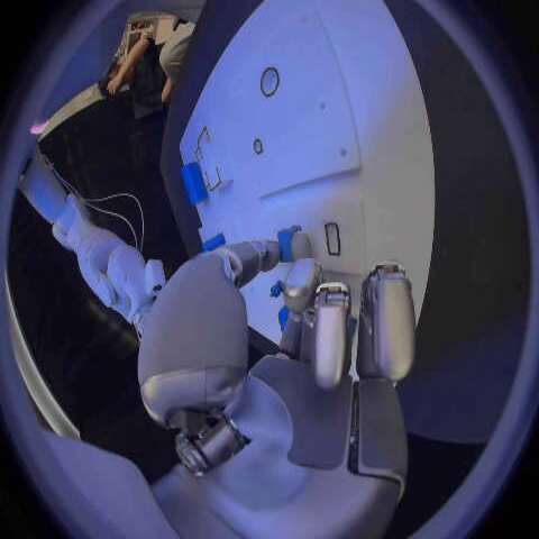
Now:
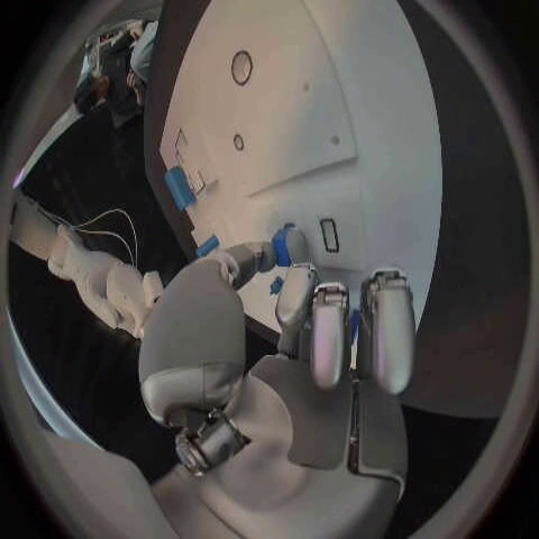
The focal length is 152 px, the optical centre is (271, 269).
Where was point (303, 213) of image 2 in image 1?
[309, 217]
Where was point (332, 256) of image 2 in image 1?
[334, 259]
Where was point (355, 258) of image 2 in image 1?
[354, 263]
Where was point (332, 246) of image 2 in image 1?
[334, 249]
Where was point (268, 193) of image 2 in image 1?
[279, 196]
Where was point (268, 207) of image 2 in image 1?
[278, 209]
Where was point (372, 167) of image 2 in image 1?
[373, 179]
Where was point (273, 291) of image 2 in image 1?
[273, 294]
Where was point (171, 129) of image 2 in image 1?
[194, 126]
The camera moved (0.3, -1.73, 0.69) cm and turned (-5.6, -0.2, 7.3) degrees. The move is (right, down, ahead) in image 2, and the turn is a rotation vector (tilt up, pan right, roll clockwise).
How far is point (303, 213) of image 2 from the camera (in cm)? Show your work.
In image 1: (309, 217)
Lens distortion: too large to triangulate
Depth by eye ≈ 11.8 cm
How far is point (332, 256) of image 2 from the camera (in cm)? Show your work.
In image 1: (334, 259)
Lens distortion: small
With the camera's turn undone = (334, 259) rotated by (5.6, 0.2, -7.3) degrees = (333, 236)
Shift in y = 236 - 256 = -20 px
Pixels from centre = 236 - 269 = -33 px
Depth = (focal length · move down - pixels from centre · move ahead) / shift = (152 · (-1.73) - (-33) · 0.69) / (-20) = (-262.96 - (-22.77)) / (-20) = -240.19 / (-20) = 12.0 cm
